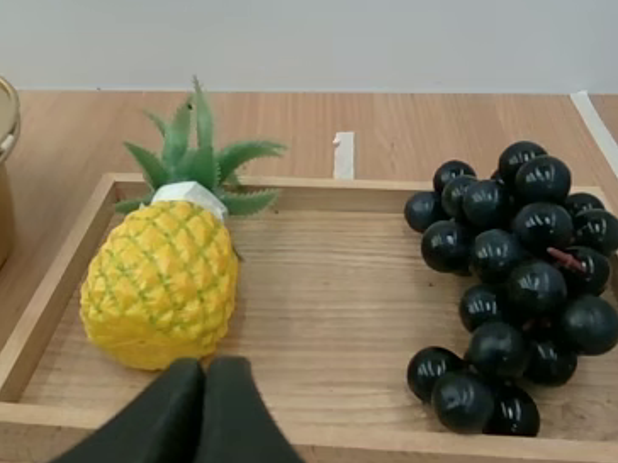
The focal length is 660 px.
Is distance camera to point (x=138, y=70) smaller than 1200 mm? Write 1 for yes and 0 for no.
1
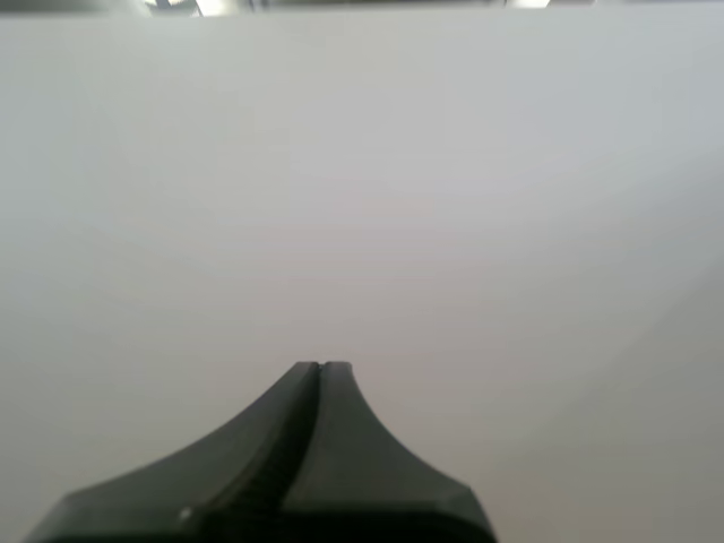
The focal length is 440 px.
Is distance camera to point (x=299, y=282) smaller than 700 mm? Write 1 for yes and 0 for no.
1
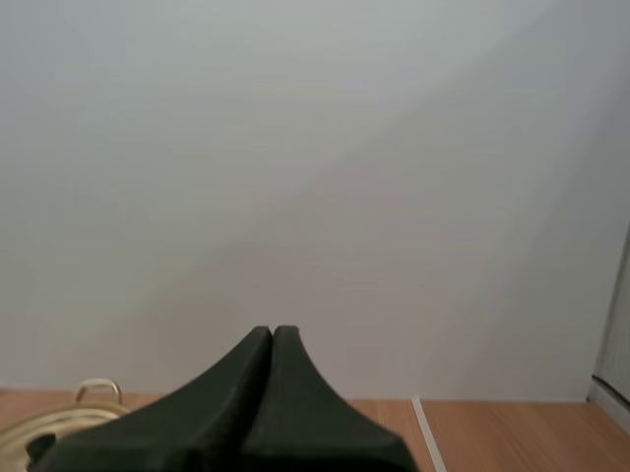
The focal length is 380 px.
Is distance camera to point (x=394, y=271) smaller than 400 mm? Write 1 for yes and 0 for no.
0
